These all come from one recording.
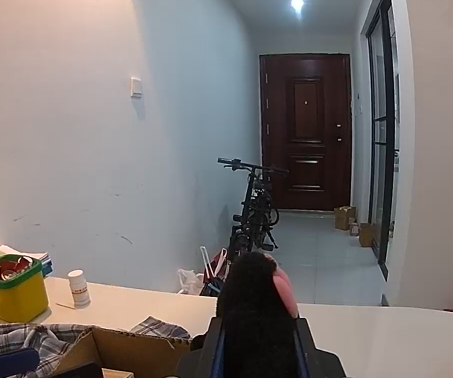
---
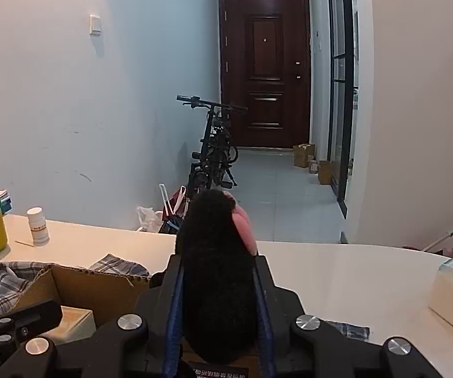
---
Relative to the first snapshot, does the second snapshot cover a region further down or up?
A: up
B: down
B
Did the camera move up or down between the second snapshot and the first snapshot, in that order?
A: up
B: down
A
